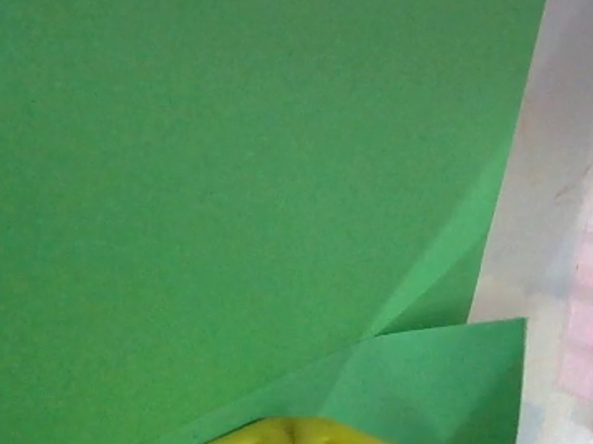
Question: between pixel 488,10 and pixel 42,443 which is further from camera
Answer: Pixel 488,10

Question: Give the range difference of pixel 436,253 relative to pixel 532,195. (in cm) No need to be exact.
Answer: -4 cm

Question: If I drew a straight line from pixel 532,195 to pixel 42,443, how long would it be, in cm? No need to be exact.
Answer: 12 cm

